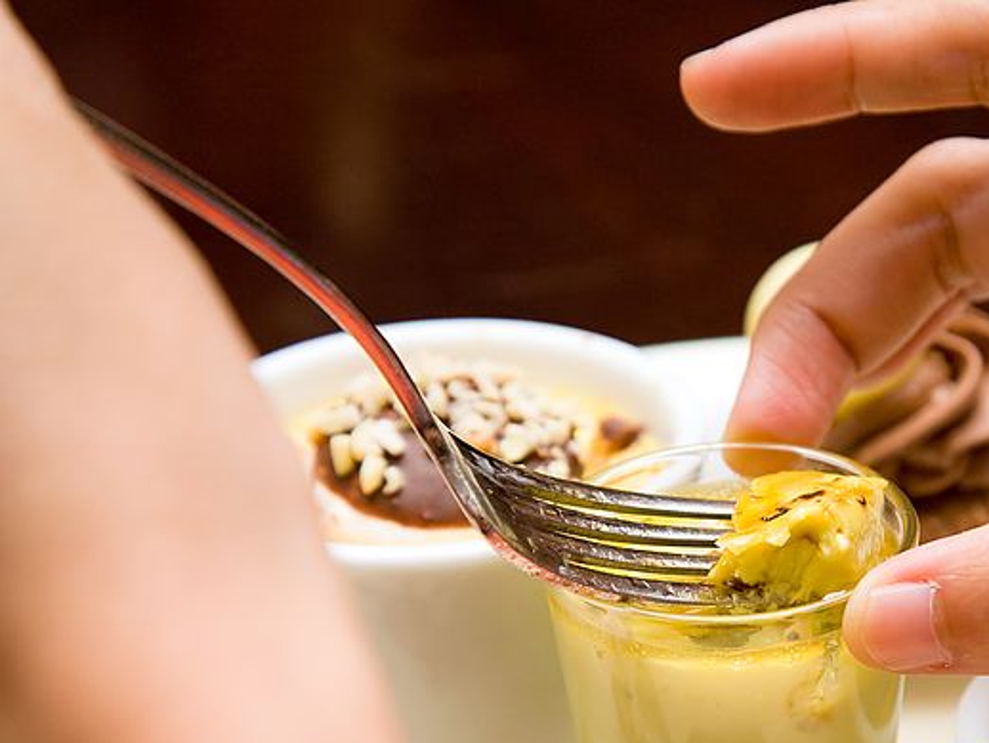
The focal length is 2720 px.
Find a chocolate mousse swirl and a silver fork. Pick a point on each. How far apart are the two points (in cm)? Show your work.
Chocolate mousse swirl: at (947, 426), depth ≈ 49.2 cm
Silver fork: at (482, 480), depth ≈ 39.0 cm
Gap in the image plane ≈ 7.4 cm
Depth gap = 49.2 − 39.0 = 10.2 cm
Total distance = √(gap in the image plane² + depth gap²) = √(7.4² + 10.2²) = 12.6 cm
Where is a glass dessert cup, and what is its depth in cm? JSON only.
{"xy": [736, 713], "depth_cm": 37.7}
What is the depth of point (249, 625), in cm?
21.6
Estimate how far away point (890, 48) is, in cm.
43.1
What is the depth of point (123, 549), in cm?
21.3
